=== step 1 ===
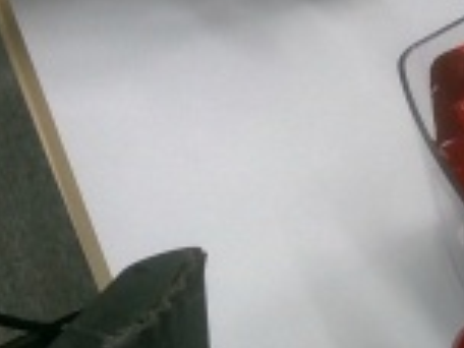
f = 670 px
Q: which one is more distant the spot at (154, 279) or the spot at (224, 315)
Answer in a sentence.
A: That's the spot at (224, 315).
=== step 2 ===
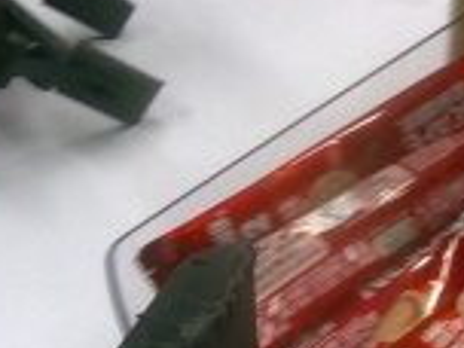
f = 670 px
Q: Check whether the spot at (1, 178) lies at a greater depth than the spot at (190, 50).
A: No
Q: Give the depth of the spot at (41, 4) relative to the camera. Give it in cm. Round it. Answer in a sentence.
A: Its depth is about 40cm.
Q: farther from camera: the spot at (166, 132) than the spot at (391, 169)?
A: Yes
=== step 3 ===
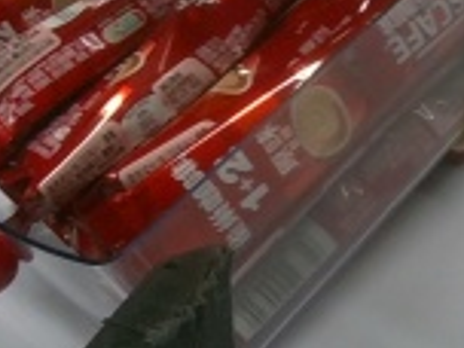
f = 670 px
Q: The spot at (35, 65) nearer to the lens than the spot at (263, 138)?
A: No
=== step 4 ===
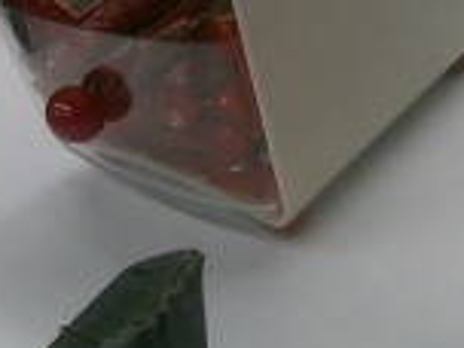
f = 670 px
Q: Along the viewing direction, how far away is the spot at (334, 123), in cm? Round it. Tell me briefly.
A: Maybe 21cm.
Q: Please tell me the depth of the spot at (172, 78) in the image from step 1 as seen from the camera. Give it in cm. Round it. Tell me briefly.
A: Around 26cm.
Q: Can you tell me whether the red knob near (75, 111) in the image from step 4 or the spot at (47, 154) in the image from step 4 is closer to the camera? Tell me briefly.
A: the red knob near (75, 111) in the image from step 4
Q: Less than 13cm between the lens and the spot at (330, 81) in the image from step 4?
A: No
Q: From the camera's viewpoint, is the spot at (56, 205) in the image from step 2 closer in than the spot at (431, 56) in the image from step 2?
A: No
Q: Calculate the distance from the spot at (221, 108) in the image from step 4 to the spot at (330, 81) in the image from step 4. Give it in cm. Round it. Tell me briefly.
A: Somewhere around 4cm.
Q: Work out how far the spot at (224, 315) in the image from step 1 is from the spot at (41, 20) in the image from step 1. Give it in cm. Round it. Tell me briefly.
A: Best guess: 18cm.
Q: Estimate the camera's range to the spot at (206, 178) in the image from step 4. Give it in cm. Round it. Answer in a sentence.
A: The spot at (206, 178) in the image from step 4 sits about 22cm away.
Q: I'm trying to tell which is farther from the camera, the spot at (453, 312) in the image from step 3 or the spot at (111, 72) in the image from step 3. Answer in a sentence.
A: I'd go with the spot at (111, 72) in the image from step 3.
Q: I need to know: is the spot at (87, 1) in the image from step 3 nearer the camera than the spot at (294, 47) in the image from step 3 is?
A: No
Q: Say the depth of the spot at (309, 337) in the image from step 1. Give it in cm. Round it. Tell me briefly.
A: Roughly 17cm from the viewpoint.
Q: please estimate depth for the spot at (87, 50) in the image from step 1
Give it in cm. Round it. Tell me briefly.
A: About 28cm from the camera.
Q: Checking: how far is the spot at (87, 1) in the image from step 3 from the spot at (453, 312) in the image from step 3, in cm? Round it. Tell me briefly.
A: Roughly 14cm in a straight line.
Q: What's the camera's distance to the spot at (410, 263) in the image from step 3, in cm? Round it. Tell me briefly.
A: About 18cm.
